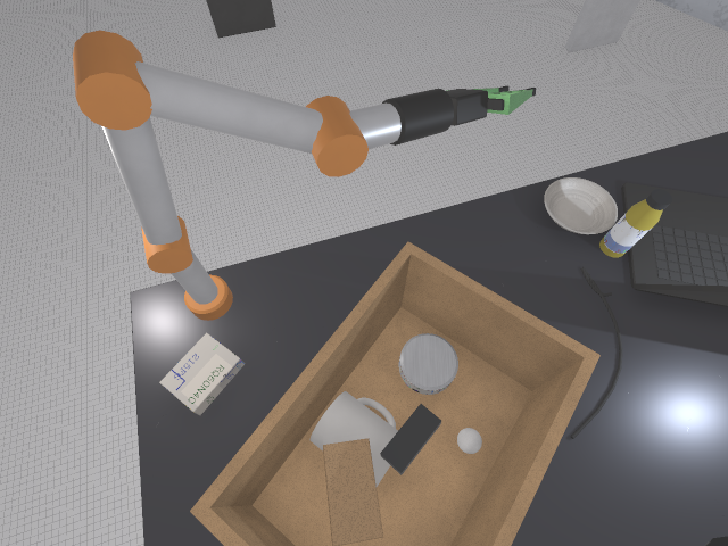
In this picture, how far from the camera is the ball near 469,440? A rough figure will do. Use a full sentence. Measured from the camera, the ball near 469,440 is 548 mm away.
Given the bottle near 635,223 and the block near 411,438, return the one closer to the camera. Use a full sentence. In this photo, of the bottle near 635,223 and the block near 411,438, the one closer to the camera is the block.
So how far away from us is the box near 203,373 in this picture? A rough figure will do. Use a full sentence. From the lens, the box near 203,373 is about 600 mm away.
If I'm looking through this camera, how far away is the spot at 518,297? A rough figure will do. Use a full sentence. Relative to the camera, the spot at 518,297 sits at a depth of 688 mm.
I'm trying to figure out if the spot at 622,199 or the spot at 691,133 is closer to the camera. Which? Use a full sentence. Between the spot at 622,199 and the spot at 691,133, the one that comes first in depth is the spot at 622,199.
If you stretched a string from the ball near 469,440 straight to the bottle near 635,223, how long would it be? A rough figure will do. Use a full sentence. The vector from the ball near 469,440 to the bottle near 635,223 has a length of 428 mm.
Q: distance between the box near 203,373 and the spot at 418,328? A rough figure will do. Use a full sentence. Measured in 3D, the distance from the box near 203,373 to the spot at 418,328 is 332 mm.
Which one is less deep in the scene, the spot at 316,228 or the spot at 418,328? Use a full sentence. Of the two, the spot at 316,228 and the spot at 418,328, the one nearest the camera is the spot at 418,328.
